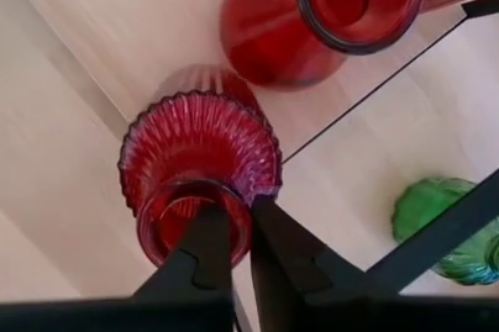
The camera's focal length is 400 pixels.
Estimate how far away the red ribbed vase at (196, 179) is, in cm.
12.7
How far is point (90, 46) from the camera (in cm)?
22.2
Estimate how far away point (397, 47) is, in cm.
23.7
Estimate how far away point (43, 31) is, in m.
0.261
